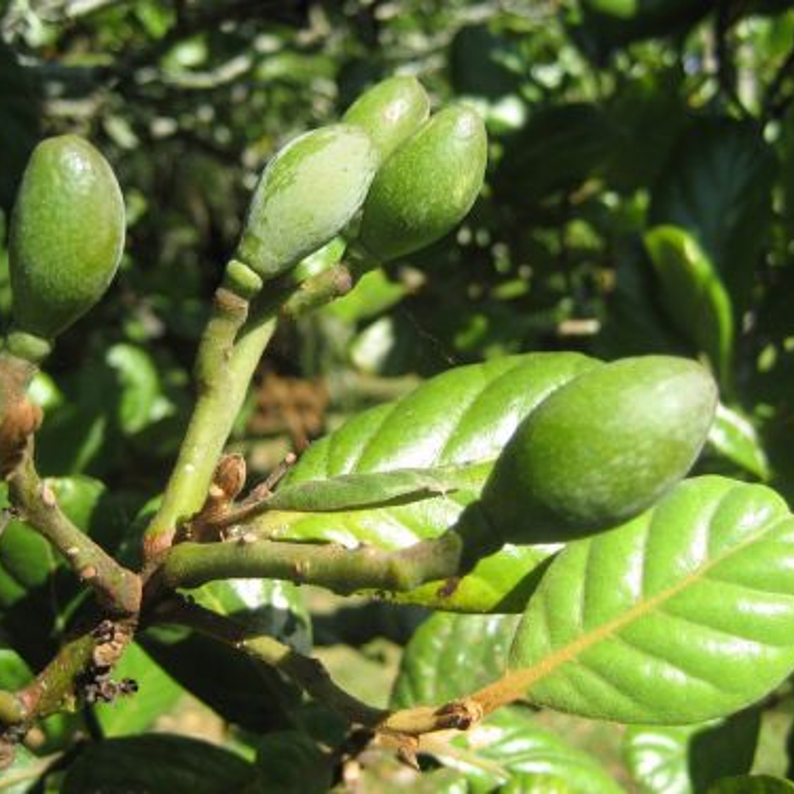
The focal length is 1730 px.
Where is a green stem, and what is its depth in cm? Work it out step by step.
Position in the image: (316, 564)
Edge pixels: (161, 566), (462, 564)
Size in the image = sqrt((462 - 161)**2 + (566 - 564)**2) = 301 px
True size ~ 3.3 cm
Depth = focal length * true size / size in the image = 1730 * 3.3 / 301 = 19.0 cm
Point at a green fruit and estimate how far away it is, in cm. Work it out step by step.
Position in the image: (600, 449)
Edge pixels: (490, 521), (710, 377)
Size in the image = sqrt((710 - 490)**2 + (521 - 377)**2) = 263 px
True size ~ 2.7 cm
Depth = focal length * true size / size in the image = 1730 * 2.7 / 263 = 17.8 cm
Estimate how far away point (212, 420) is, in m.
0.21
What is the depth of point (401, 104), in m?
0.23
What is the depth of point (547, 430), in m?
0.18
